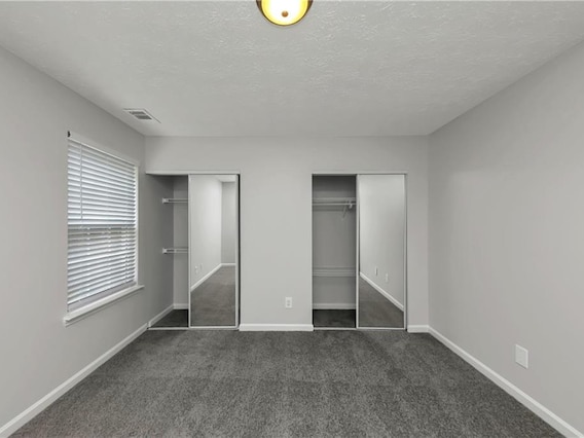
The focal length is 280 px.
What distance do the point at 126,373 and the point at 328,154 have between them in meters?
3.08

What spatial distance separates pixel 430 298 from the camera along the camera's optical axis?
11.2 feet

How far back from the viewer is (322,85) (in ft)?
7.08

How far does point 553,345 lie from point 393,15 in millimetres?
2285

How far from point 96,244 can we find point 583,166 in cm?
371

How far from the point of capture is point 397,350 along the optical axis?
2.94m

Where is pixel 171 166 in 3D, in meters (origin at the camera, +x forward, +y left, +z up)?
(3.42, 1.51, 0.66)

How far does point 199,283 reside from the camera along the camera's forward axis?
3.47 meters

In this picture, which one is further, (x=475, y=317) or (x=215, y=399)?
(x=475, y=317)

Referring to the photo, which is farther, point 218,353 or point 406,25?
point 218,353

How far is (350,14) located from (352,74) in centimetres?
59

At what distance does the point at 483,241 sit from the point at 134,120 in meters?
3.63

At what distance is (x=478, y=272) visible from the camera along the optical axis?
2.58 meters

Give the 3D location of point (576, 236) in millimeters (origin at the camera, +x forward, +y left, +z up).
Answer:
(1727, -1731, -109)

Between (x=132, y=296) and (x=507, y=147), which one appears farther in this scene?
(x=132, y=296)

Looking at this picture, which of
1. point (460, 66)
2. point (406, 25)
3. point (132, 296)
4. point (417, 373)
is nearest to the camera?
point (406, 25)

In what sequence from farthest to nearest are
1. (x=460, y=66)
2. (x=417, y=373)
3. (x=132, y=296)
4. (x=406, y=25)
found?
1. (x=132, y=296)
2. (x=417, y=373)
3. (x=460, y=66)
4. (x=406, y=25)

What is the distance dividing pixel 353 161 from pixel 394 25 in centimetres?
201

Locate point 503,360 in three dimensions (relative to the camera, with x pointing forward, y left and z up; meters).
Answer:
(2.28, -1.71, -1.15)

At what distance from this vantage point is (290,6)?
1315 millimetres

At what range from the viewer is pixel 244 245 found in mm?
3444

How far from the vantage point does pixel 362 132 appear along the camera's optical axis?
3.31 m

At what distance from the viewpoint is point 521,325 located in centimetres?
212
